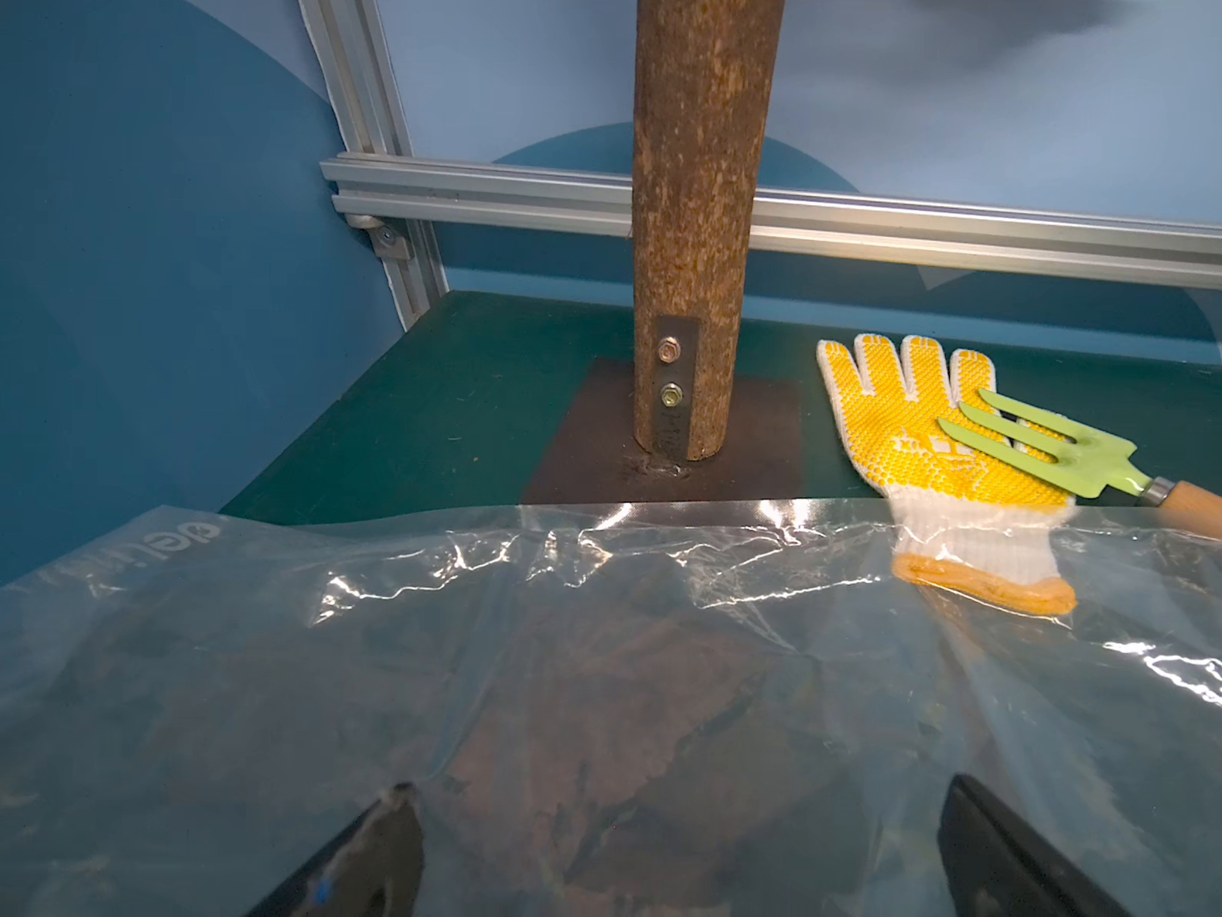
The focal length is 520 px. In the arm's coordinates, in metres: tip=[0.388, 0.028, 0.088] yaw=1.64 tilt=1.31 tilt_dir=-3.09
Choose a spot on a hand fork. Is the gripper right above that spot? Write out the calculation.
Hand fork: pixel (1073, 456)
Going straight down, the gripper lands at: (676, 863)
Gap right in the image ≈ 0.210 m
Gap up in the image ≈ 0.168 m
Image right, in the arm's axes = (cos(yaw), sin(yaw)) = (cos(1.64), sin(1.64)) = (-0.069, 0.998)
Image up, in the arm's axes = (-sin(yaw), cos(yaw)) = (-0.998, -0.069)
Move = gap right · image right + gap up · image up = 0.210 · (-0.069, 0.998) + 0.168 · (-0.998, -0.069) = (-0.182, 0.198) m
Target = tip + move = (0.388, 0.028) + (-0.182, 0.198) = (0.206, 0.226) m
Distance to move = √((-0.182)² + 0.198²) = 0.269 m
Lined up (within 0.02 m)? 0.269 ≥ 0.02, so no
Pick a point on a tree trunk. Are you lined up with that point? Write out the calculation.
Tree trunk: pixel (697, 229)
Going straight down, the gripper lands at: (676, 863)
Gap right in the image ≈ 0.005 m
Gap up in the image ≈ 0.173 m
Image right, in the arm's axes = (cos(yaw), sin(yaw)) = (cos(1.64), sin(1.64)) = (-0.069, 0.998)
Image up, in the arm's axes = (-sin(yaw), cos(yaw)) = (-0.998, -0.069)
Move = gap right · image right + gap up · image up = 0.005 · (-0.069, 0.998) + 0.173 · (-0.998, -0.069) = (-0.173, -0.007) m
Target = tip + move = (0.388, 0.028) + (-0.173, -0.007) = (0.215, 0.021) m
Distance to move = √((-0.173)² + (-0.007)²) = 0.173 m
Lined up (within 0.02 m)? 0.173 ≥ 0.02, so no
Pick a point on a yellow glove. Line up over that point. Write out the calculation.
Yellow glove: pixel (938, 438)
Going straight down, the gripper lands at: (676, 863)
Gap right in the image ≈ 0.143 m
Gap up in the image ≈ 0.182 m
Image right, in the arm's axes = (cos(yaw), sin(yaw)) = (cos(1.64), sin(1.64)) = (-0.069, 0.998)
Image up, in the arm's axes = (-sin(yaw), cos(yaw)) = (-0.998, -0.069)
Move = gap right · image right + gap up · image up = 0.143 · (-0.069, 0.998) + 0.182 · (-0.998, -0.069) = (-0.192, 0.130) m
Target = tip + move = (0.388, 0.028) + (-0.192, 0.130) = (0.196, 0.158) m
Distance to move = √((-0.192)² + 0.130²) = 0.232 m
Already lined up (within 0.02 m)? 0.232 ≥ 0.02, so no
